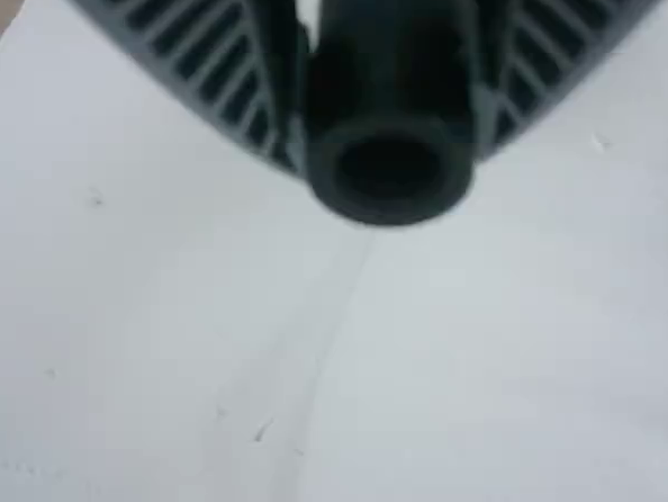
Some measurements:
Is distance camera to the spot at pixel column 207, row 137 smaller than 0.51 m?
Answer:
yes
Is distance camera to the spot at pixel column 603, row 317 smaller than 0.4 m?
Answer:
yes
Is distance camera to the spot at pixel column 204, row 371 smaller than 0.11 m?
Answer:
no
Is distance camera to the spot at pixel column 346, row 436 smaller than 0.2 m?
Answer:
no
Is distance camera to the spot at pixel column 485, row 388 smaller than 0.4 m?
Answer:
yes
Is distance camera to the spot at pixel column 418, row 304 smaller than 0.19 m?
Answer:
no
